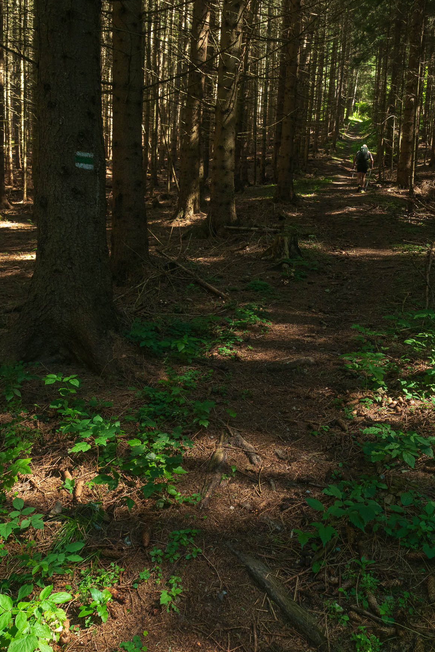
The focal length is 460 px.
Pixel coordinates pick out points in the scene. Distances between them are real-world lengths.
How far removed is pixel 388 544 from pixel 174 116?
71.1ft

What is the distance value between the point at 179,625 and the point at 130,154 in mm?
6110

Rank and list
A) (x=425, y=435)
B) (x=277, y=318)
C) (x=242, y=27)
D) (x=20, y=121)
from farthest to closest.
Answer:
(x=20, y=121), (x=242, y=27), (x=277, y=318), (x=425, y=435)

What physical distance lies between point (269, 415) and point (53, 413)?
6.18 feet

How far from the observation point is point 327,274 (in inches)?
316

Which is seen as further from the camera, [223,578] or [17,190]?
[17,190]

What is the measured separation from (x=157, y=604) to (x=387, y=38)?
20.5m

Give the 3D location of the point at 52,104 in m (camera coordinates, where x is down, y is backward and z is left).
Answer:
(-1.93, -4.01, 1.44)

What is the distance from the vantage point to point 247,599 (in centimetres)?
259

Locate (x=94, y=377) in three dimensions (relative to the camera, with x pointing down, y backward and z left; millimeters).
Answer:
(483, -4285, 1155)

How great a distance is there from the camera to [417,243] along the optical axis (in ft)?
30.3

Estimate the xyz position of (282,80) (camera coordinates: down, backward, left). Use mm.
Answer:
(-8747, -16358, -2331)

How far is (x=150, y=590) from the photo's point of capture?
2.57m

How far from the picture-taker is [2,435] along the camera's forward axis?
348 cm

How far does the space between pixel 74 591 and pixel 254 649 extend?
1.01 meters

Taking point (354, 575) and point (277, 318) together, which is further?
point (277, 318)

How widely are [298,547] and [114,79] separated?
6906 millimetres

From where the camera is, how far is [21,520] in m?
2.83

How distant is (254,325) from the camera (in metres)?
5.98

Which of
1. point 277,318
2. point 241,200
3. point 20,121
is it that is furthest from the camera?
point 20,121

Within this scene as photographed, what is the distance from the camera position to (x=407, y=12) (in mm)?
16027

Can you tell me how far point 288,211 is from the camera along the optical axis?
12.7m

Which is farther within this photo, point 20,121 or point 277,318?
point 20,121
